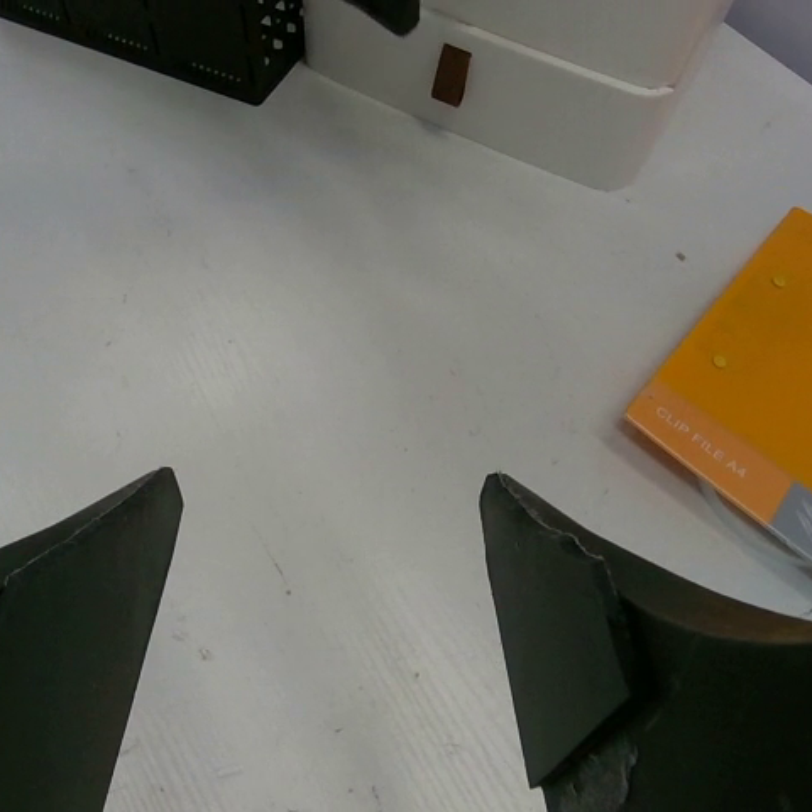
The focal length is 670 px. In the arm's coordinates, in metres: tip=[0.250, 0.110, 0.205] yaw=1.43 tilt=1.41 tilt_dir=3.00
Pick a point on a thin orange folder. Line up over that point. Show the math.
Thin orange folder: pixel (775, 398)
Where the gripper would land: (327, 650)
Gap right in the image ≈ 0.243 m
Gap up in the image ≈ 0.130 m
Image right, in the arm's axes = (cos(yaw), sin(yaw)) = (cos(1.43), sin(1.43)) = (0.140, 0.990)
Image up, in the arm's axes = (-sin(yaw), cos(yaw)) = (-0.990, 0.140)
Move = gap right × image right + gap up × image up = 0.243 × (0.140, 0.990) + 0.130 × (-0.990, 0.140) = (-0.095, 0.259) m
New position = tip + move = (0.250, 0.110) + (-0.095, 0.259) = (0.155, 0.369) m
Length of the move = √((-0.095)² + 0.259²) = 0.276 m
Lined up before the move (within 0.02 m)? 0.276 ≥ 0.02, so no
